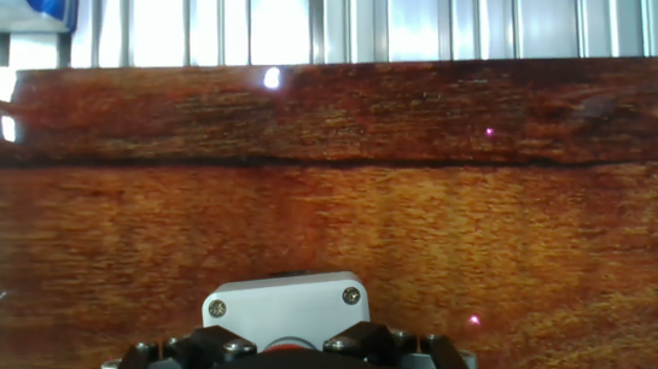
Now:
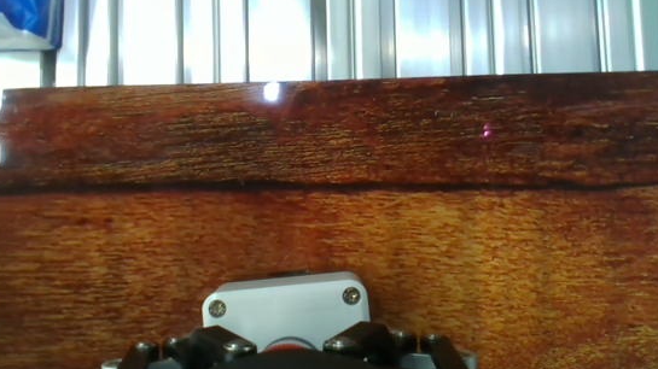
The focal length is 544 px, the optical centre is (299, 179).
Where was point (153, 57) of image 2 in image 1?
[162, 40]
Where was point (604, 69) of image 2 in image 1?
[582, 55]
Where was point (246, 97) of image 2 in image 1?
[249, 78]
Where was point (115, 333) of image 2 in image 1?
[126, 297]
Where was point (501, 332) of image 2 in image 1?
[483, 297]
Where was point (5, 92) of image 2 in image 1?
[22, 72]
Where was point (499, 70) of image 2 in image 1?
[484, 57]
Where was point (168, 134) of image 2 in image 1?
[176, 113]
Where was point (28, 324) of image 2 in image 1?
[45, 288]
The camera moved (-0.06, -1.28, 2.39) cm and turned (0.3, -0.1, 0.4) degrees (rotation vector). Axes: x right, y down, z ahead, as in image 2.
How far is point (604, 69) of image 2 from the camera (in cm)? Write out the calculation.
Match in image 1: (582, 55)
Lens distortion: small
Corrected for the turn = (582, 55) rotated by (-0.3, 0.1, -0.4) degrees = (582, 56)
Shift in x = 582 − 604 = -22 px
Pixels from centre = 582 − 299 = 283 px
Depth = (focal length × move right − pixels from centre × move ahead) / shift = (544 × (-0.06) − 283 × 2.39) / (-22) = (-32.64 − 676.37) / (-22) = -709.01 / (-22) = 32.2 cm
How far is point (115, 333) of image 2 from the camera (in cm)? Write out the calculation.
Match in image 1: (126, 297)
Lens distortion: small
Corrected for the turn = (126, 297) rotated by (-0.3, 0.1, -0.4) degrees = (128, 301)
Shift in y = 301 − 333 = -32 px
Pixels from centre = 301 − 179 = 122 px
Depth = (focal length × move down − pixels from centre × move ahead) / shift = (544 × (-1.28) − 122 × 2.39) / (-32) = (-696.32 − 291.58) / (-32) = -987.9 / (-32) = 30.9 cm
